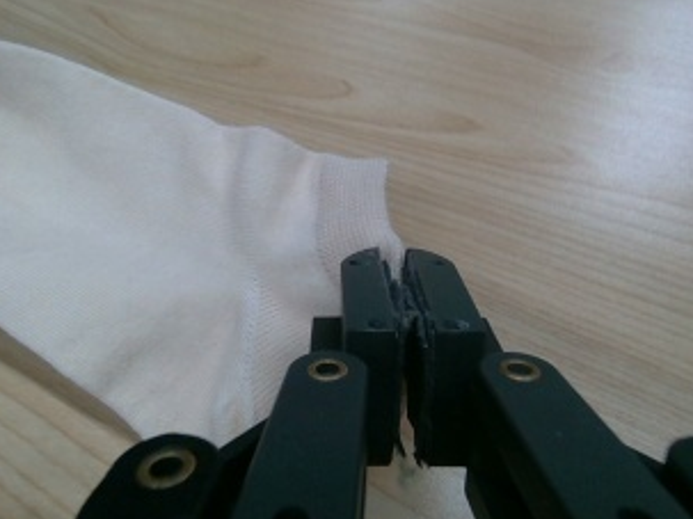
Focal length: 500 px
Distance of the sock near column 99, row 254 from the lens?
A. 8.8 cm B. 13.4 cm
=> B. 13.4 cm
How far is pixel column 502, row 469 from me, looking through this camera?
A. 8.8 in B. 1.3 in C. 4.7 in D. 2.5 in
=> D. 2.5 in
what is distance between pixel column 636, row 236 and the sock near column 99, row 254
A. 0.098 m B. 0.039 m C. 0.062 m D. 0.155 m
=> D. 0.155 m
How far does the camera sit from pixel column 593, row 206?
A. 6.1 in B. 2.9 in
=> A. 6.1 in
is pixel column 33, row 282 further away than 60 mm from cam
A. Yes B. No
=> A. Yes
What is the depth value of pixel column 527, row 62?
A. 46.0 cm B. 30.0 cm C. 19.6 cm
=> C. 19.6 cm
